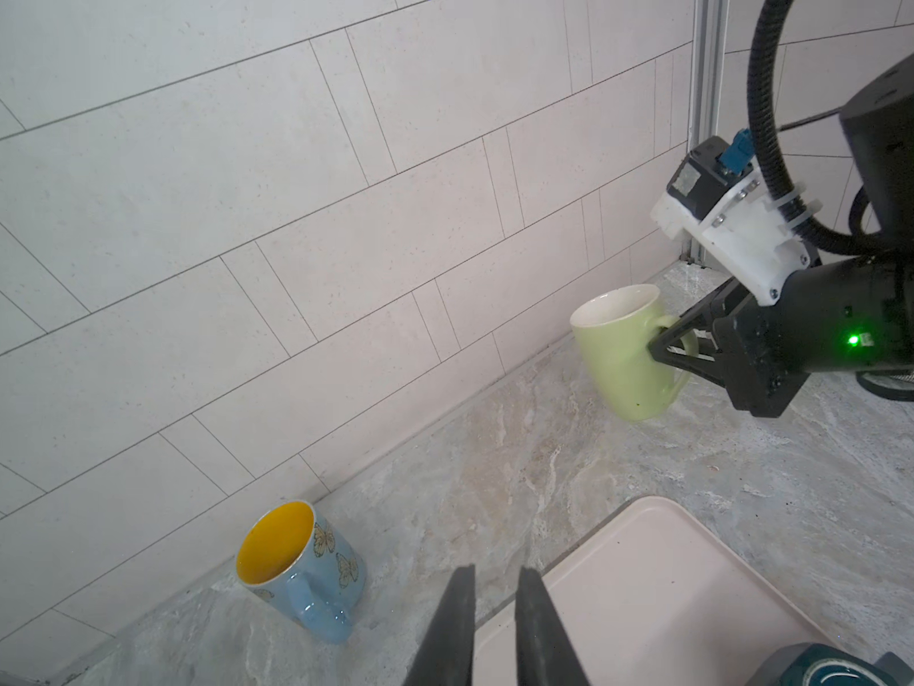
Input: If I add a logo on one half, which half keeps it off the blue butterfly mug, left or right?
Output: right
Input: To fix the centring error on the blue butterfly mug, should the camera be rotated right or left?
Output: left
